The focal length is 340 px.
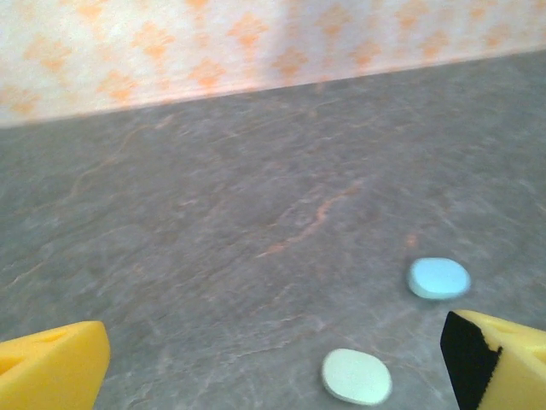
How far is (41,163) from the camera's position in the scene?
0.470 metres

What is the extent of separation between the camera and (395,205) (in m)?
0.439

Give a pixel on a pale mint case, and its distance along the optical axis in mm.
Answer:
[357,376], 293 mm

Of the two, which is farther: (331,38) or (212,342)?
(331,38)

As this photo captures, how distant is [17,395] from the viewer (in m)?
0.063

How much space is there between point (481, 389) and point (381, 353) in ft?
0.906

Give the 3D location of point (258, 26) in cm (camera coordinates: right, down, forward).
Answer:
(-1.5, -27.6, 51.6)

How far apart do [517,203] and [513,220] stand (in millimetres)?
34

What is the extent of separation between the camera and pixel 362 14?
54.9 centimetres

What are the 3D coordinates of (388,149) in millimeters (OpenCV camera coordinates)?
(180, -84, 503)

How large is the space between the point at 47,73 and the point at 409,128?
554 mm

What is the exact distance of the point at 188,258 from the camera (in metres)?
0.386

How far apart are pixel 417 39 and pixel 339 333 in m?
0.553

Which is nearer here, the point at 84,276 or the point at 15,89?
the point at 84,276

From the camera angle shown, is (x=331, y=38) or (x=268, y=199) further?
(x=331, y=38)

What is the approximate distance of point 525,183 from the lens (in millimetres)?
468

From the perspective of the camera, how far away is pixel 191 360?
0.319 metres

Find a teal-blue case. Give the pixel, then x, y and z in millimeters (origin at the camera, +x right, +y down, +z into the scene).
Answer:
(439,277), at (181, 76, 353)

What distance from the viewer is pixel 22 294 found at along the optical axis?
1.165ft
